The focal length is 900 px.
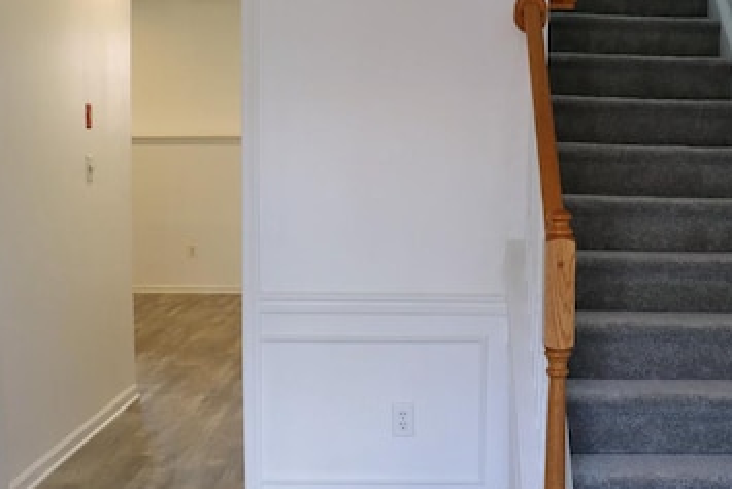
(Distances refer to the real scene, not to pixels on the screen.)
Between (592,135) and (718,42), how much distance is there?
91cm

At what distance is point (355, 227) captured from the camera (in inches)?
122

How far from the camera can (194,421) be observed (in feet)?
14.6

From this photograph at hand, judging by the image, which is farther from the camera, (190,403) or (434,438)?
(190,403)

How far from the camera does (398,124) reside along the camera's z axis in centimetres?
305

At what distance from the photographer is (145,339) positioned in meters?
6.43

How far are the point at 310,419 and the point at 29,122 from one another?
1.60 m

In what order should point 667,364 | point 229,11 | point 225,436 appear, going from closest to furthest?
point 667,364 < point 225,436 < point 229,11

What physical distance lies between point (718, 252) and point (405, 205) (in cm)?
120

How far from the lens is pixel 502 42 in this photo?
3010 mm

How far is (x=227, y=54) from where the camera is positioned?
8.24m

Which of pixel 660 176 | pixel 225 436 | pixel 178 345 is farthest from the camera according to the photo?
pixel 178 345

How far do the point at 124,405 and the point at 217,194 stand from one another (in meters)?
3.81

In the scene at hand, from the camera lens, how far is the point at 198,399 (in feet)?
16.0

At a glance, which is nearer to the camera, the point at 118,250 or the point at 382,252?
the point at 382,252

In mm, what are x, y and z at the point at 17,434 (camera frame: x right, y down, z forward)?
(-1312, 721, 3508)

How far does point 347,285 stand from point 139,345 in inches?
138

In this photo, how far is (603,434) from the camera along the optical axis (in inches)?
107

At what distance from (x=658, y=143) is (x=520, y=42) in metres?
0.99

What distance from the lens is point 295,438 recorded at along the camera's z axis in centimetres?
316

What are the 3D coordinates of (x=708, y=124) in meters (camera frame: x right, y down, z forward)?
(1.41, -0.49, 3.62)

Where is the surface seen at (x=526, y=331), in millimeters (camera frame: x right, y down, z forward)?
(485, 261, 2667)
